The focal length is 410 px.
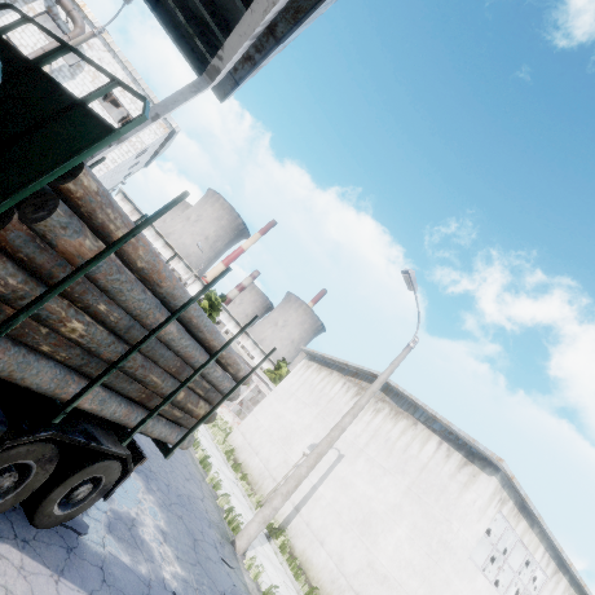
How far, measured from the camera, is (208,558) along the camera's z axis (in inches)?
441

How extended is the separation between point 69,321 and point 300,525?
18443 millimetres

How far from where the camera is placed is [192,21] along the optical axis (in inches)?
361

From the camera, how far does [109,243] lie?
4145 millimetres

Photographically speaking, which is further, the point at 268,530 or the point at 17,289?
the point at 268,530

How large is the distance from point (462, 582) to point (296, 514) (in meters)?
7.64

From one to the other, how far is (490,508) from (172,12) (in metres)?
19.1

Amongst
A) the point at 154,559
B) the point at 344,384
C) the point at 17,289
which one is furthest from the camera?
the point at 344,384

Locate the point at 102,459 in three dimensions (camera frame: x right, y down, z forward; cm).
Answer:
(-289, 241, 680)

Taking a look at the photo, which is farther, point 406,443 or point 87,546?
point 406,443

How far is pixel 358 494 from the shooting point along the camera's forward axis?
18876mm

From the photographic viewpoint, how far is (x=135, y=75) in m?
25.2

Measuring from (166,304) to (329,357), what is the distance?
22577mm

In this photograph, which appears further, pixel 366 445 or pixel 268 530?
pixel 366 445

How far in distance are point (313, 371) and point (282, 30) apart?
76.4 feet

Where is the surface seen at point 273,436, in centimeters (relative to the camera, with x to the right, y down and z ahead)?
(-126, 815, 2574)

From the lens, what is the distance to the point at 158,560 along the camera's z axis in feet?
29.3

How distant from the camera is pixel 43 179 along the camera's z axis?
3.25 m

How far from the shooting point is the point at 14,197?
320 cm

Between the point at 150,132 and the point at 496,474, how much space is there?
26177mm

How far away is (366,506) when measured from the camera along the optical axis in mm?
18193

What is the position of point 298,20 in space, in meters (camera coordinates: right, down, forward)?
(0.03, -4.72, 6.65)

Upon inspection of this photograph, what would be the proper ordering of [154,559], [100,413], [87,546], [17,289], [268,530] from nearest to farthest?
[17,289]
[100,413]
[87,546]
[154,559]
[268,530]
